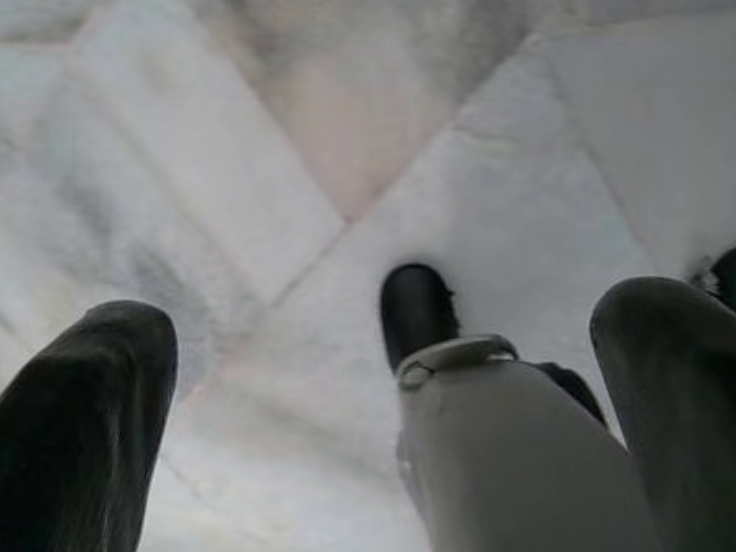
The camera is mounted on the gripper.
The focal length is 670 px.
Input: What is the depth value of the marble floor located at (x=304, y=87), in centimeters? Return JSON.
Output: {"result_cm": 59.8}
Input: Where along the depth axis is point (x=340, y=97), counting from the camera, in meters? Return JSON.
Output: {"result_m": 0.599}
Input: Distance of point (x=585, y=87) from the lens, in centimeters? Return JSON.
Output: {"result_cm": 59.6}
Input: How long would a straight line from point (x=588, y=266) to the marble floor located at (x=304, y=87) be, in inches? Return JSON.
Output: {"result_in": 11.9}
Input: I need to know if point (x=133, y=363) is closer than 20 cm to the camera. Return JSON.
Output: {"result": true}
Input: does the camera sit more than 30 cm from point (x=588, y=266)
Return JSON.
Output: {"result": true}
